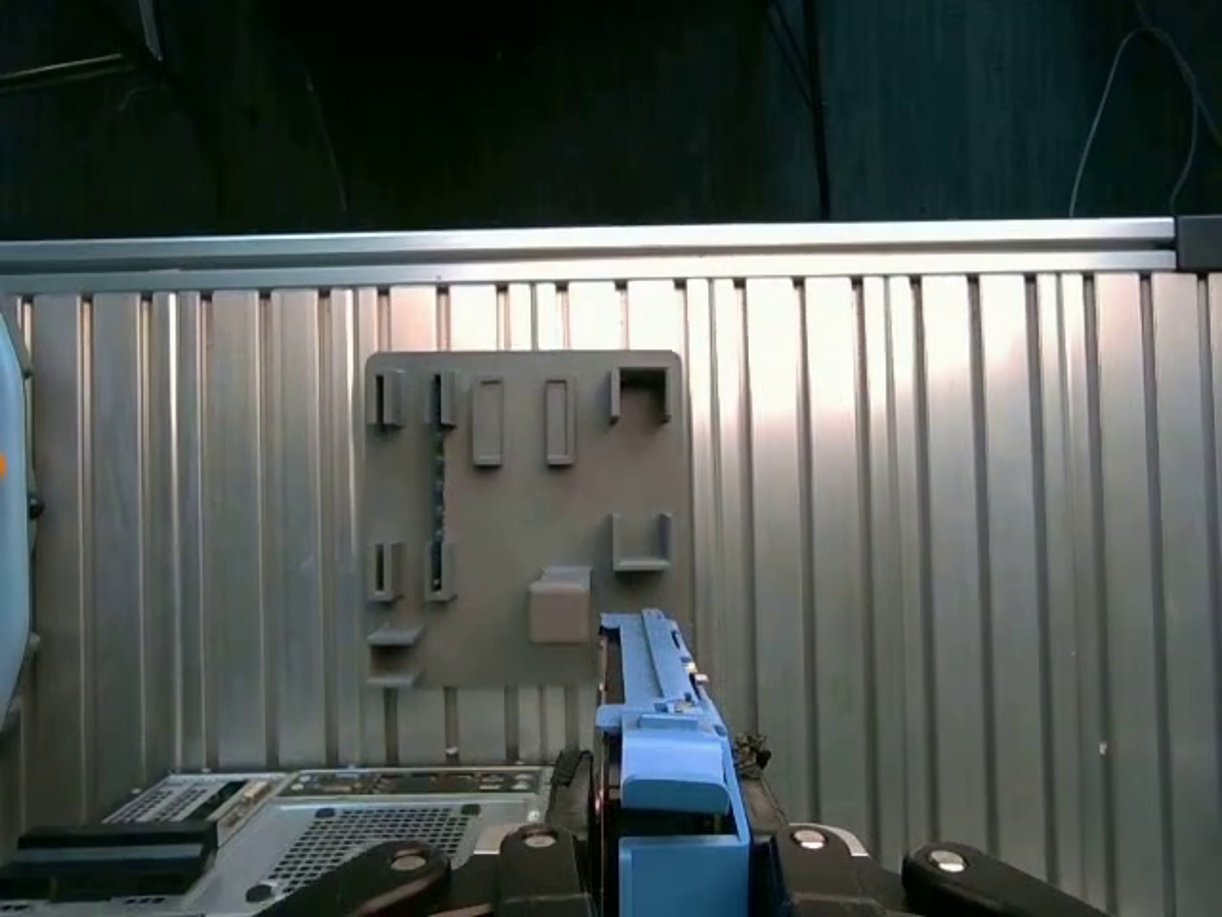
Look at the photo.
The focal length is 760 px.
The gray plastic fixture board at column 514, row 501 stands 0.146 metres high.
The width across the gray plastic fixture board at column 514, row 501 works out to 0.211 metres.
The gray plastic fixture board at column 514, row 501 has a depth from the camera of 0.490 metres.
